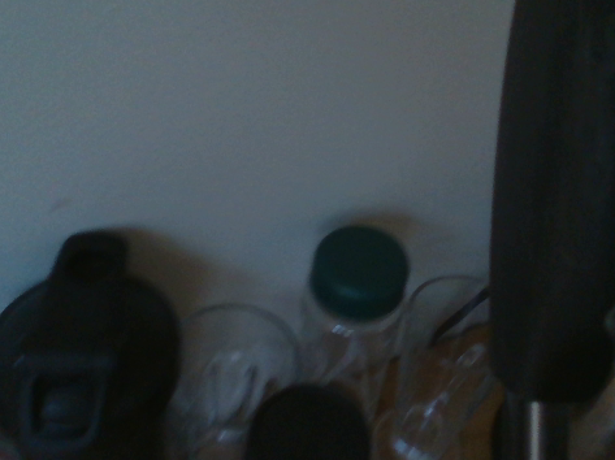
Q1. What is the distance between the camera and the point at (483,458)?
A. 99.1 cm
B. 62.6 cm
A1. B

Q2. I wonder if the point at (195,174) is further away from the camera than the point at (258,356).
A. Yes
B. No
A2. B

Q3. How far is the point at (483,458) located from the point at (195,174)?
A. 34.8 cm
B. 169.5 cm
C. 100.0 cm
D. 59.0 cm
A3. A

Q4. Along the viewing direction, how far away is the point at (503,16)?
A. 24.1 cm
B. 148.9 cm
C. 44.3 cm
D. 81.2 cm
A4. C

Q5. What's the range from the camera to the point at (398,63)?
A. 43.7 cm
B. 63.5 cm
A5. A

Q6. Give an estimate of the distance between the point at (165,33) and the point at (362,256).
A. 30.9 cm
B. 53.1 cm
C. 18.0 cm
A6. C

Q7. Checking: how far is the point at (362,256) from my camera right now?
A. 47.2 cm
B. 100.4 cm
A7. A

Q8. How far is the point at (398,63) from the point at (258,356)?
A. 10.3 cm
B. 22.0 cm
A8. B

